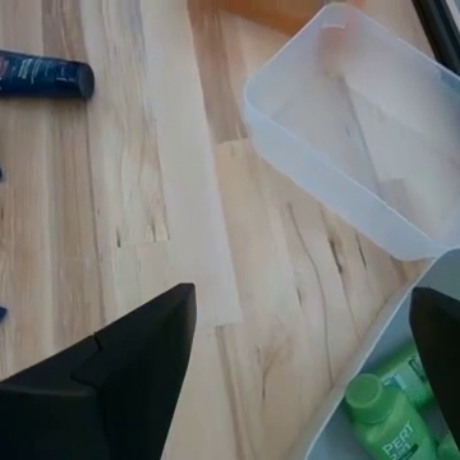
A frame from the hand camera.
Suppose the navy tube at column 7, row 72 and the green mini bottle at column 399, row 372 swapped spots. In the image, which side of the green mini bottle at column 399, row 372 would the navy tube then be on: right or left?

Right.

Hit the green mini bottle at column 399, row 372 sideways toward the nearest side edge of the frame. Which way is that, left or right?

Right.

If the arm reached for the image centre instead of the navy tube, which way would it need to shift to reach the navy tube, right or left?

Left.

